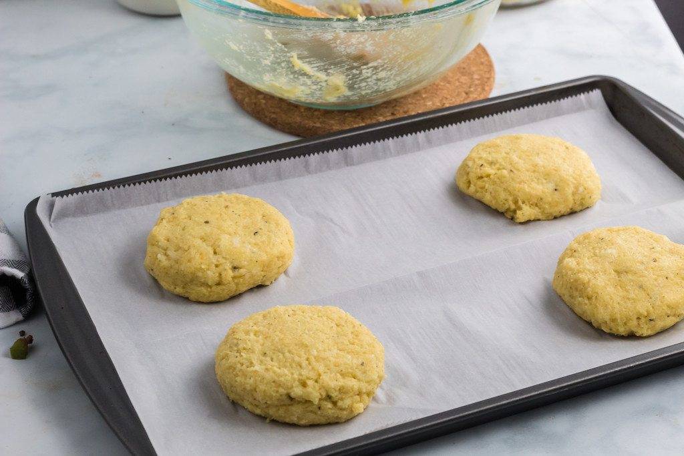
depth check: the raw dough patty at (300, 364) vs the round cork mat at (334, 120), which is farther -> the round cork mat
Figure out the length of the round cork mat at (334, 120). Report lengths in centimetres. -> 18.6 centimetres
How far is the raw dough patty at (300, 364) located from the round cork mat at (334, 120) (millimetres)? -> 234 millimetres
